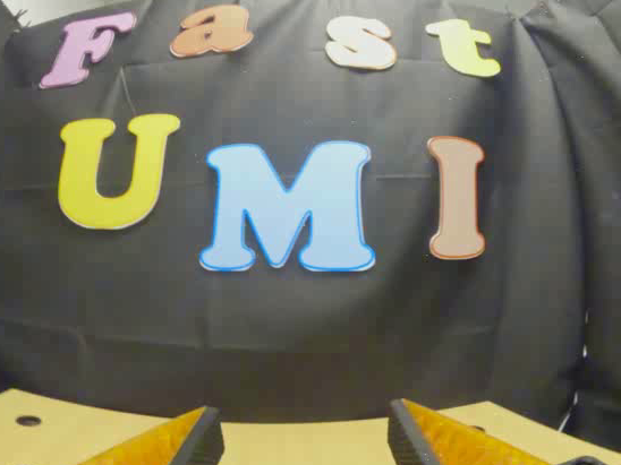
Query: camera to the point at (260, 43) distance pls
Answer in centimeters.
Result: The camera is 72.3 centimeters from the point at (260, 43).
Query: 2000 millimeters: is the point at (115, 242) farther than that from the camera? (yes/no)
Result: No
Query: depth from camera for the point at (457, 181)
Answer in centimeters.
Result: Somewhere near 70.4 centimeters.
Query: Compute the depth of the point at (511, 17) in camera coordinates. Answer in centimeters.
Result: 74.7 centimeters, roughly.
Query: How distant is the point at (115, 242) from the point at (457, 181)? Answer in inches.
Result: That's roughly 28.4 inches.
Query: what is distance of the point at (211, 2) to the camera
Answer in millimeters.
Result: Roughly 730 millimeters.
